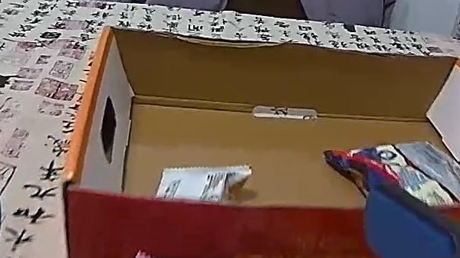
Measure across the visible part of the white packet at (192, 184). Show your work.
True size ~ 5.7 cm
Edge pixels: (158, 185), (241, 183)
Size in the image = sqrt((241 - 158)**2 + (185 - 183)**2) = 83 px
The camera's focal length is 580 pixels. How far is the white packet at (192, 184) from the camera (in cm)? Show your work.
Depth = focal length * true size / size in the image = 580 * 5.7 / 83 = 39.8 cm
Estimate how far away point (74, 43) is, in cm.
61.4
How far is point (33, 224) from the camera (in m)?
0.339
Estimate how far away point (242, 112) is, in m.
0.503
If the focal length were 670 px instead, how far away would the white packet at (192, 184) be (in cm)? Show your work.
Depth = focal length * true size / size in the image = 670 * 5.7 / 83 = 46.0 cm
